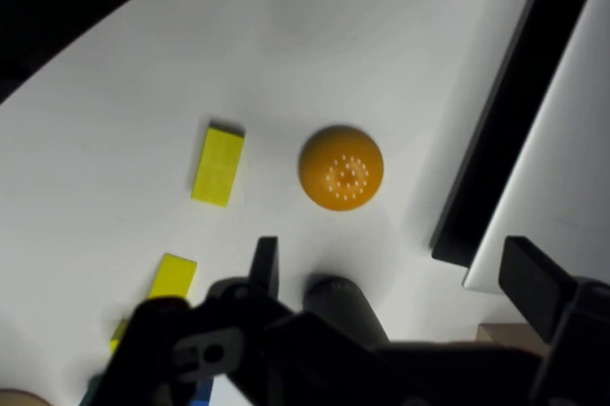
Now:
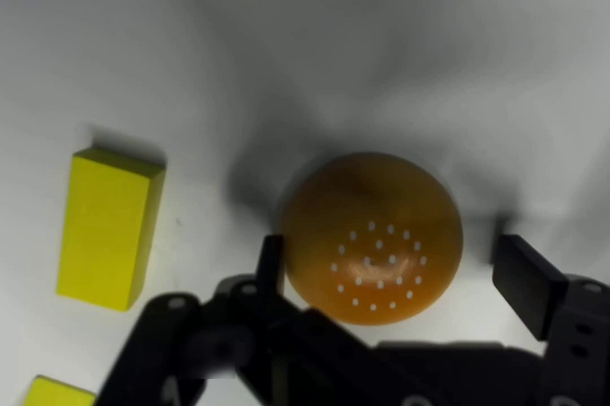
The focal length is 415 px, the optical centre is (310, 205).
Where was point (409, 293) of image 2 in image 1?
[361, 190]
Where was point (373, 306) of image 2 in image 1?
[345, 197]
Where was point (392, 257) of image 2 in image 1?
[353, 173]
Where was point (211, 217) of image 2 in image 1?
[265, 159]
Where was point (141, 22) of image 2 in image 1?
[238, 69]
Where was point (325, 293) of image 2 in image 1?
[322, 191]
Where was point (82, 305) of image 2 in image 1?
[195, 209]
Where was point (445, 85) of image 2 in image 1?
[370, 95]
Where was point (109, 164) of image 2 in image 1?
[224, 132]
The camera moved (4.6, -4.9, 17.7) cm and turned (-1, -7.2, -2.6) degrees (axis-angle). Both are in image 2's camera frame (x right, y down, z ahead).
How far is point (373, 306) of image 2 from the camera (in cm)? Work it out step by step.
Match in image 1: (345, 197)
Lens distortion: small
Corrected for the turn = (345, 197) rotated by (1, 7.2, 2.6) degrees = (399, 192)
Parallax in y = 192 - 306 = -114 px
Pixels from centre = 192 - 205 = -13 px
Depth = (focal length * move down - pixels from centre * move ahead) / parallax = (415 * (-4.9) - (-13) * 17.7) / (-114) = (-2033.5 - (-230.1)) / (-114) = -1803.4 / (-114) = 15.8 cm
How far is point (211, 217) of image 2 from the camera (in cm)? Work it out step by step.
Match in image 1: (265, 159)
Lens distortion: small
Corrected for the turn = (265, 159) rotated by (1, 7.2, 2.6) degrees = (320, 151)
Parallax in x = 320 - 211 = 109 px
Pixels from centre = 320 - 310 = 10 px
Depth = (focal length * move right - pixels from centre * move ahead) / parallax = (415 * 4.6 - 10 * 17.7) / 109 = (1909 - 177) / 109 = 1732 / 109 = 15.9 cm
